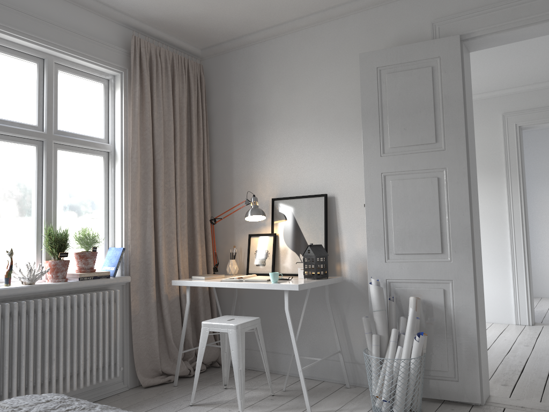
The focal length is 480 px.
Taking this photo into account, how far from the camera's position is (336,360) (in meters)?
3.50

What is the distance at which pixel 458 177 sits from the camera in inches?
119

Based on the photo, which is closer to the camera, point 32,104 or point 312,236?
point 32,104

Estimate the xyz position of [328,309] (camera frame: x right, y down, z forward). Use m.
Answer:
(0.40, 0.77, 3.47)

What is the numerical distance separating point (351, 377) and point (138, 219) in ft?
6.39

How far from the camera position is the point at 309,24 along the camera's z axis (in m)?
3.75

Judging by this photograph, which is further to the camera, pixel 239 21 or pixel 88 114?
pixel 239 21

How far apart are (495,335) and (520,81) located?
9.38 ft

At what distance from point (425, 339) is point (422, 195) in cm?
92

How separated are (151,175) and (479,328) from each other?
8.28ft

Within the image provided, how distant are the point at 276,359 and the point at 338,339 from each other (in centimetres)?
63

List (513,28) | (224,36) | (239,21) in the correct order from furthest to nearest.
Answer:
(224,36)
(239,21)
(513,28)

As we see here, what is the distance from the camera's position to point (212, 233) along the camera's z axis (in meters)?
3.98

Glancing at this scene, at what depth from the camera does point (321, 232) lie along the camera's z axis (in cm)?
355

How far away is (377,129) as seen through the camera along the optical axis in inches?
129

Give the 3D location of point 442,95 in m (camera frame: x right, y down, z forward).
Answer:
(1.10, -0.71, 3.11)

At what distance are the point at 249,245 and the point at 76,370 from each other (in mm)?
1522

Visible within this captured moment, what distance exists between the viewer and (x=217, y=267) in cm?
417

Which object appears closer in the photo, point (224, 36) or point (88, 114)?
point (88, 114)

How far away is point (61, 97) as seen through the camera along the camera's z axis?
10.9 ft

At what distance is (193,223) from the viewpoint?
399 cm

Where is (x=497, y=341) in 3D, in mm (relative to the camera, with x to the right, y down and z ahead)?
(2203, 1355, 4702)

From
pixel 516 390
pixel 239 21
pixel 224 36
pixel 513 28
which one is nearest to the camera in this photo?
pixel 513 28
